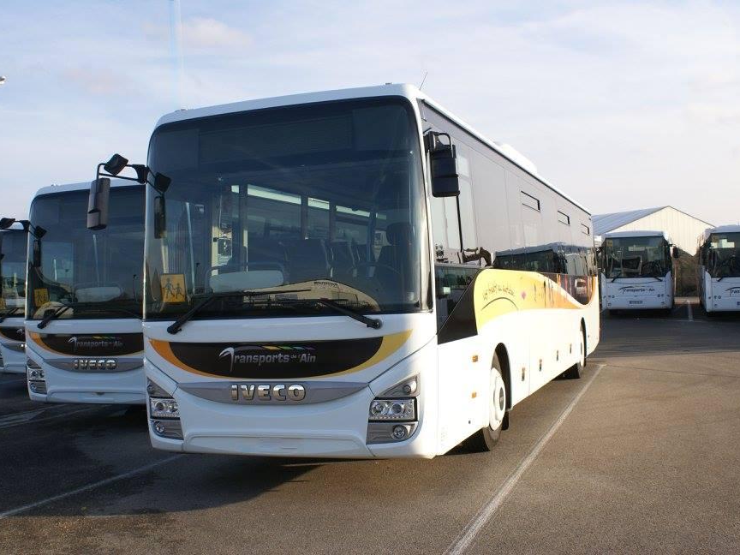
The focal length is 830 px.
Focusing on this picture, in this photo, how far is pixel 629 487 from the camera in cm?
633

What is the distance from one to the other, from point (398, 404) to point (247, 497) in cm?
159

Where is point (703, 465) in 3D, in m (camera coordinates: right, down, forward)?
(2.81, 1.59, 6.96)

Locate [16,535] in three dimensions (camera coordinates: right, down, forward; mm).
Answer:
(-2375, 1736, 5620)

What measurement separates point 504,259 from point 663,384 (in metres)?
4.95

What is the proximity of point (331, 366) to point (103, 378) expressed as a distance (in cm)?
480

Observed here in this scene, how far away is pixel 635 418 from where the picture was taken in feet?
30.8

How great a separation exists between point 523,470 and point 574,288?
6615 millimetres

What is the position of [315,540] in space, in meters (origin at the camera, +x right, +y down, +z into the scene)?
(-0.35, 1.67, 5.28)

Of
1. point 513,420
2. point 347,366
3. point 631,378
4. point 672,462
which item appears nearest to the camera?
point 347,366

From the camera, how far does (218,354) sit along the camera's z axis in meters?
6.05

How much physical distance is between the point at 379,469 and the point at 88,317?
4439 mm

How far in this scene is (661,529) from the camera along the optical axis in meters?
5.25

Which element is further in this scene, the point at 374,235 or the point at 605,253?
the point at 605,253

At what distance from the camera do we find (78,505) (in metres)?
6.36

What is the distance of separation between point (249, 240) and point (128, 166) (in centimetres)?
128

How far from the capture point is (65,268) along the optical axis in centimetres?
1029

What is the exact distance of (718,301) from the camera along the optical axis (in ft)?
88.0

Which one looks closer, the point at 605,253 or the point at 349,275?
the point at 349,275

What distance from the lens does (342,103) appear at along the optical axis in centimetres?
621

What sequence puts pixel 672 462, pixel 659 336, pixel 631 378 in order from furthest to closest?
pixel 659 336 → pixel 631 378 → pixel 672 462

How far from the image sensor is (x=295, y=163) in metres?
6.17
